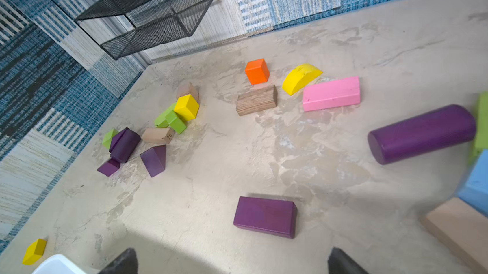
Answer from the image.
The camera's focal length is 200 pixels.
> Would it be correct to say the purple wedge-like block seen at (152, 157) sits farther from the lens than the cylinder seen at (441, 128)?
yes
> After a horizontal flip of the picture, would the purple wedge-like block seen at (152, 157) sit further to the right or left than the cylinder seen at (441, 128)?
right
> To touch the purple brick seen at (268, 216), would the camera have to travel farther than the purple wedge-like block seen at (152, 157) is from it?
no
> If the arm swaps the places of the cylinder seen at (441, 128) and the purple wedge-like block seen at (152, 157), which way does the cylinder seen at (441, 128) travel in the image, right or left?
left
